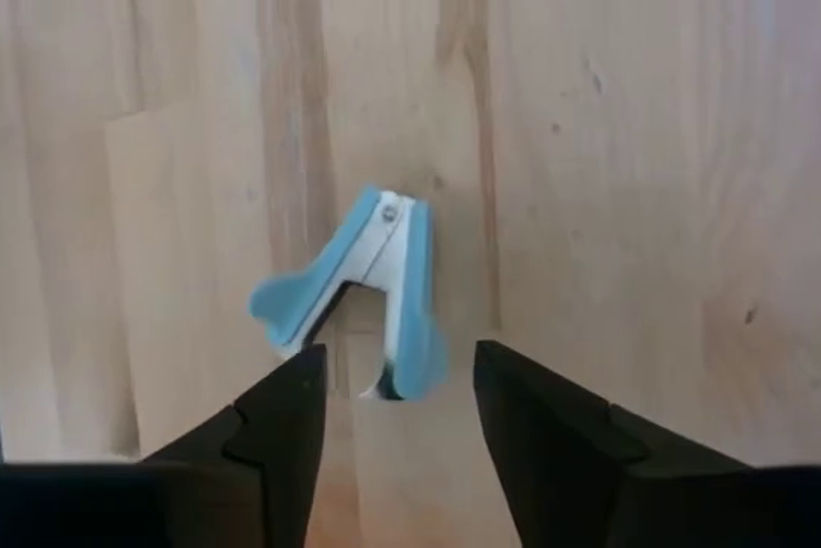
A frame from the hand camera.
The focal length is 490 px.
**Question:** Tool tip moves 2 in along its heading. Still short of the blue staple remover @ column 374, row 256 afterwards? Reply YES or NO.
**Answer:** NO.

